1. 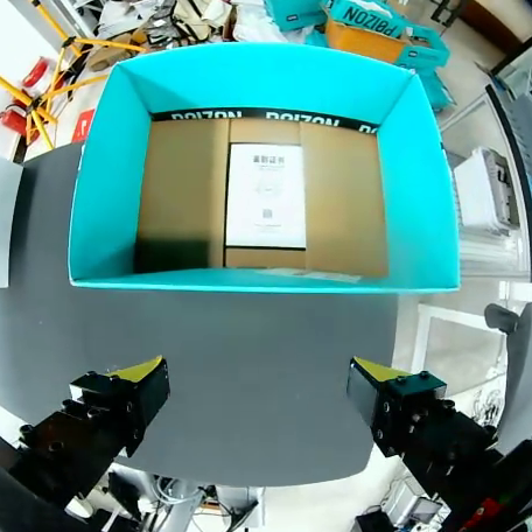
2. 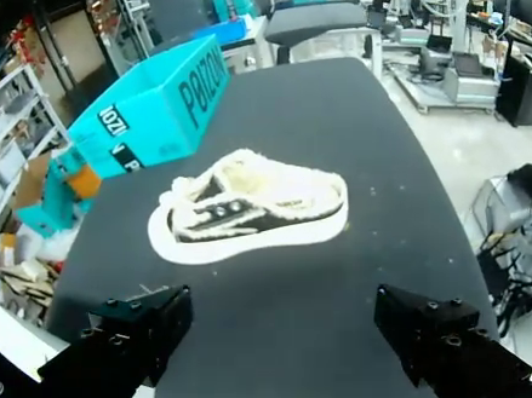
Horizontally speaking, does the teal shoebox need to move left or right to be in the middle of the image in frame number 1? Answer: Right.
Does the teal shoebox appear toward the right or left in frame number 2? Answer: Left.
